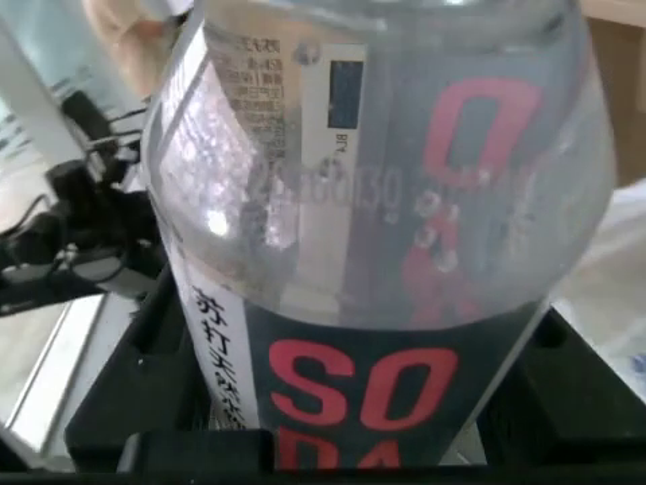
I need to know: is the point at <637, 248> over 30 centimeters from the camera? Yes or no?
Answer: yes
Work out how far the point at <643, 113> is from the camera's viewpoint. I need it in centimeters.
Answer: 87.9 centimeters
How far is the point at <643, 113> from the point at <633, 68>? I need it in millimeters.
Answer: 93 millimeters
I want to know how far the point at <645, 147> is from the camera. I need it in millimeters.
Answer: 836 millimeters
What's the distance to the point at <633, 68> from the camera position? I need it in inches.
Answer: 33.3 inches
